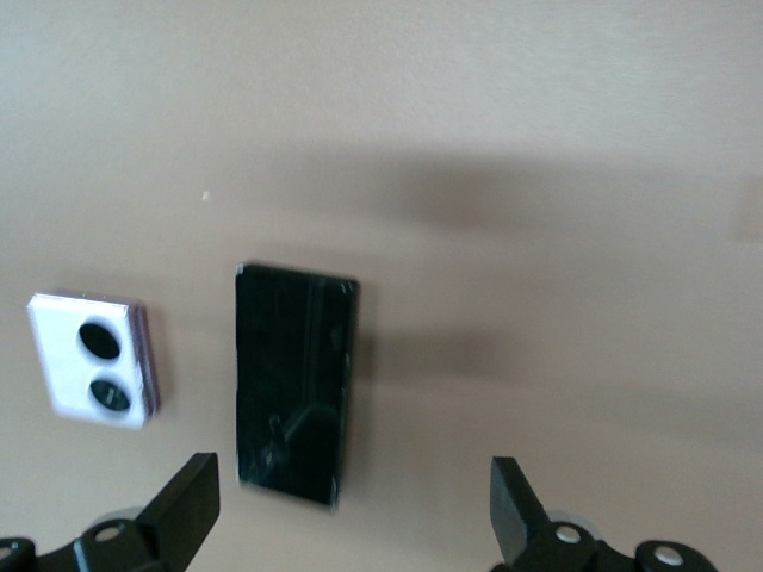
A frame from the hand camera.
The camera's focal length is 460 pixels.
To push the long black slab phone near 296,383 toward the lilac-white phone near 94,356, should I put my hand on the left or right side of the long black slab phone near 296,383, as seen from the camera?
right

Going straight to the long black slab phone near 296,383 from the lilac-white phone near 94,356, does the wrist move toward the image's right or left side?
right

